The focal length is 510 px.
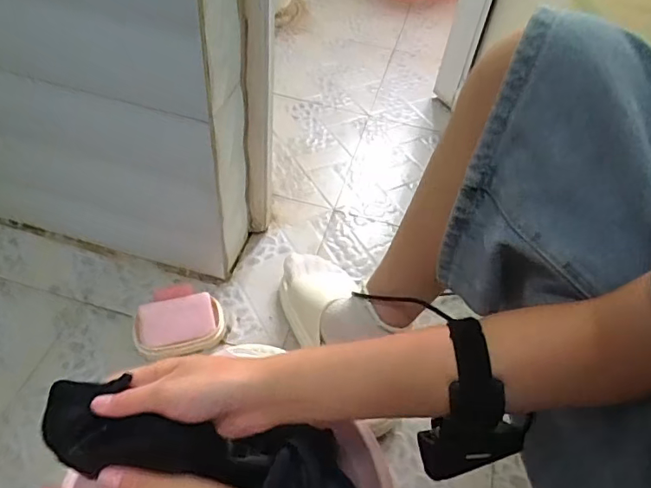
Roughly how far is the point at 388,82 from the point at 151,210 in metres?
0.786

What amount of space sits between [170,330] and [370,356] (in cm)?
42.5

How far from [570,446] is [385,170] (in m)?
0.709

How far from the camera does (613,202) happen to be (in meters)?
0.348

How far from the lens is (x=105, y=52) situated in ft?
1.759

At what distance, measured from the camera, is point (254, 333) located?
2.415 feet

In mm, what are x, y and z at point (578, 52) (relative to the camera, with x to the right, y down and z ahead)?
(171, -129, 344)

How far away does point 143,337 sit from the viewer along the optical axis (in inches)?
26.71

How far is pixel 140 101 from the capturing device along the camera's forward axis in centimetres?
57.0

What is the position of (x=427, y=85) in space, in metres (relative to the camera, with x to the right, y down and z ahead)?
(0.251, -0.392, 1.260)

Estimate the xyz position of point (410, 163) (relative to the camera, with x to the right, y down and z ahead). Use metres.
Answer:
(0.175, -0.166, 1.048)

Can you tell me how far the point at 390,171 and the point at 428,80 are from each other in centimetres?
37.3

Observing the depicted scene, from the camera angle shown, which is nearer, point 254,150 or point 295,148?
point 254,150

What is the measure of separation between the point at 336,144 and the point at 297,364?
2.611ft

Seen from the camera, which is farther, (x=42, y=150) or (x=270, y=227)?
(x=270, y=227)

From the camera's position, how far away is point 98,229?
0.780 metres

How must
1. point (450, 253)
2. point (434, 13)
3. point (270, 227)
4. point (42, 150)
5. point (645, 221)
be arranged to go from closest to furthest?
point (645, 221)
point (450, 253)
point (42, 150)
point (270, 227)
point (434, 13)

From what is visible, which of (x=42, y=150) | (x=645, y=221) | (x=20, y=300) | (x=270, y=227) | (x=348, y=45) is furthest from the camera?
(x=348, y=45)

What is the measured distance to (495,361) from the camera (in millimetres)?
338

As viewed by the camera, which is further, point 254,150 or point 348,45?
point 348,45

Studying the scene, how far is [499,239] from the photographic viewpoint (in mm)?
384

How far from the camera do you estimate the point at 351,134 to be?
1105mm

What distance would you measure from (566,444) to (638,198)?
204 millimetres
